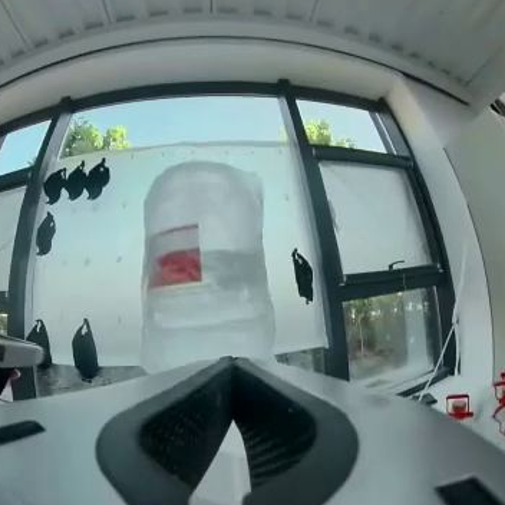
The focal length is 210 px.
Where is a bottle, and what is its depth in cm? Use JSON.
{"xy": [207, 301], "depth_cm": 33.2}
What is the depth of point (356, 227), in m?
1.157
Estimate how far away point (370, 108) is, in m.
1.459
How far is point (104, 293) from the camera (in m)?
1.043
